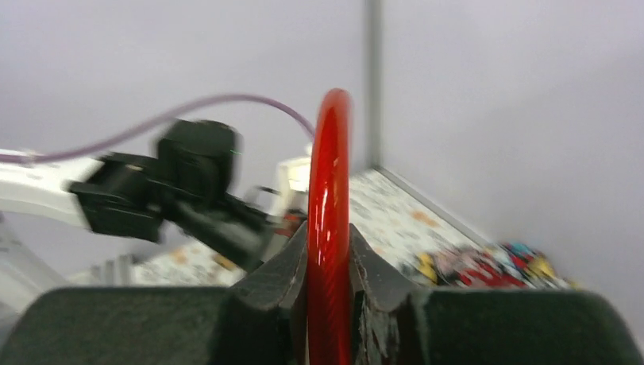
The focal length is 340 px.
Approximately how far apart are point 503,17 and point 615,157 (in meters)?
0.29

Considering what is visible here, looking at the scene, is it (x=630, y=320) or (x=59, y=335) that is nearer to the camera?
(x=59, y=335)

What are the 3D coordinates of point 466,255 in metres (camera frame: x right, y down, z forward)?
(0.291, 0.147, 0.680)

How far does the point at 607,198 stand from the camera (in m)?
0.53

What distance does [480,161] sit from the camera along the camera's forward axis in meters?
0.73

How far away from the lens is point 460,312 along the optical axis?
3.2cm

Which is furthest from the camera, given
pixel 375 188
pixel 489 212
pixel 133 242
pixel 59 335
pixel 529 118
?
pixel 375 188

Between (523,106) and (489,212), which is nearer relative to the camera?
(523,106)

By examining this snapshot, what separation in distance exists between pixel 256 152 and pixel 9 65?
0.48m

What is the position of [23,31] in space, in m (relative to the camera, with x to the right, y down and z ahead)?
(-0.493, -0.249, 0.580)

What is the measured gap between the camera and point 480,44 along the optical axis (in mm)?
635

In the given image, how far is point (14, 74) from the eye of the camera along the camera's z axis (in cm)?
59.9

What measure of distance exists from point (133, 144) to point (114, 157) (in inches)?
16.76

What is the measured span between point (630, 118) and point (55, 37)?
917 mm

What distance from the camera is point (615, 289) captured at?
0.56m

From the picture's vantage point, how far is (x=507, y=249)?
68.5cm

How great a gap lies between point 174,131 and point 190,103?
49.4 centimetres

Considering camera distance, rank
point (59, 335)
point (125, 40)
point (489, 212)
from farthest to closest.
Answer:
point (489, 212) → point (125, 40) → point (59, 335)

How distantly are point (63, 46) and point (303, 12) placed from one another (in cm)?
47.0

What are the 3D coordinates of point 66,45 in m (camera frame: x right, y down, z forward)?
(-0.449, -0.240, 0.613)

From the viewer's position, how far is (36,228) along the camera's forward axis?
0.73 metres

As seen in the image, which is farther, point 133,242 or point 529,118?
point 133,242

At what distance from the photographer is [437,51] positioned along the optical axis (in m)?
0.73
